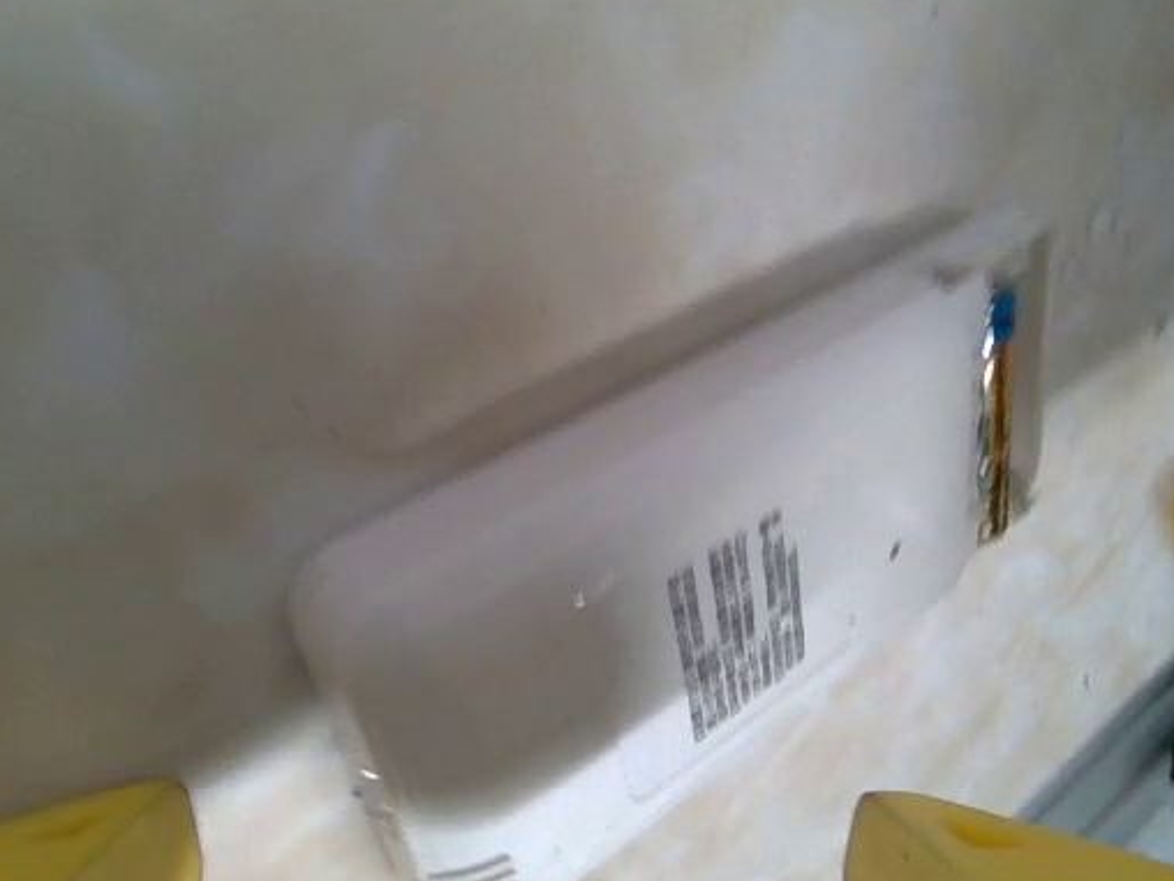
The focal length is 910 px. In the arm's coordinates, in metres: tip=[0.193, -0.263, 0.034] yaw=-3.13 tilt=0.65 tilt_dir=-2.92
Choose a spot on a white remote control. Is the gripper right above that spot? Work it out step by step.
White remote control: at (671, 609)
Where the gripper would land: (498, 808)
Error right in the picture ≈ 0.023 m
Error up in the picture ≈ 0.018 m
Picture right, in the arm's axes = (cos(yaw), sin(yaw)) = (cos(-3.13), sin(-3.13)) = (-1.000, -0.012)
Picture up, in the arm's axes = (-sin(yaw), cos(yaw)) = (0.012, -1.000)
Move = error right · picture right + error up · picture up = 0.023 · (-1.000, -0.012) + 0.018 · (0.012, -1.000) = (-0.023, -0.018) m
Goal = tip + move = (0.193, -0.263) + (-0.023, -0.018) = (0.170, -0.281) m
Distance to move = √((-0.023)² + (-0.018)²) = 0.029 m
Lined up (within 0.02 m)? 0.029 ≥ 0.02, so no
